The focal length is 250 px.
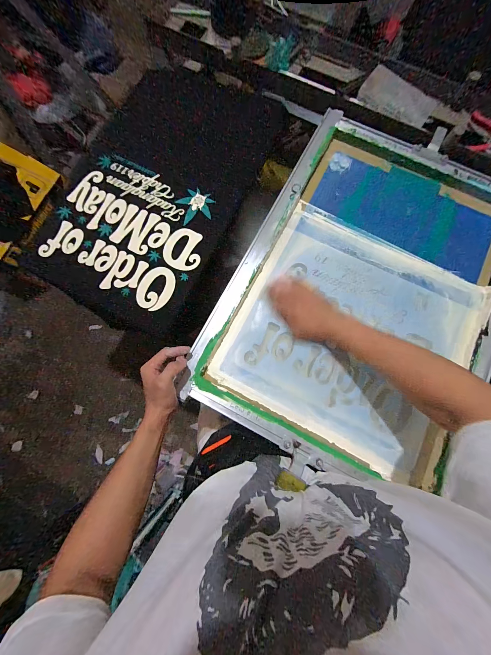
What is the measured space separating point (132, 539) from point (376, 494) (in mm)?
341

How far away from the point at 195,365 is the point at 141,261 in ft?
0.990

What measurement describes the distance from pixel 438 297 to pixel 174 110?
778 millimetres

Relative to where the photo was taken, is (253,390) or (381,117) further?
(381,117)

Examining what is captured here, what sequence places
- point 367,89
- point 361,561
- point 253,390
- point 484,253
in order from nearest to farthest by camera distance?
point 361,561
point 253,390
point 484,253
point 367,89

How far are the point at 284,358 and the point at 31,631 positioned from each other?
17.52 inches

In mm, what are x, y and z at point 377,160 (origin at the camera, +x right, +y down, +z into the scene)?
(326, -409, 610)

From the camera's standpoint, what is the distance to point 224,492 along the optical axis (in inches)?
14.43

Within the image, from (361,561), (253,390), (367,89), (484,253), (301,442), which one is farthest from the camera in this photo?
(367,89)

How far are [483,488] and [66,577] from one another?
0.466 m

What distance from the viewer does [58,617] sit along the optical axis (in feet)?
0.755

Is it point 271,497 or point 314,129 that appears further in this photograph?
point 314,129

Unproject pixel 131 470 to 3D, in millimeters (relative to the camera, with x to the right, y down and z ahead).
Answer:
(-168, 213, 367)

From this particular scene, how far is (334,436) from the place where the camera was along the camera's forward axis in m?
0.471

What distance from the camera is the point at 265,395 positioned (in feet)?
1.609

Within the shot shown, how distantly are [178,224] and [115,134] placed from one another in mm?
298

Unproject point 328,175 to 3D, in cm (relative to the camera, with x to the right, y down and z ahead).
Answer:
(20.4, -37.3, 61.3)

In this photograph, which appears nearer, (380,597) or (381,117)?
(380,597)

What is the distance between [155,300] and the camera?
581 millimetres

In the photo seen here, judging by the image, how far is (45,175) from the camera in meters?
1.275

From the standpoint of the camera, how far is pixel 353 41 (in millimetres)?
666

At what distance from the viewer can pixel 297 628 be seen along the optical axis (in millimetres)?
171

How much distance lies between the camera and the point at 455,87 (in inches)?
24.55
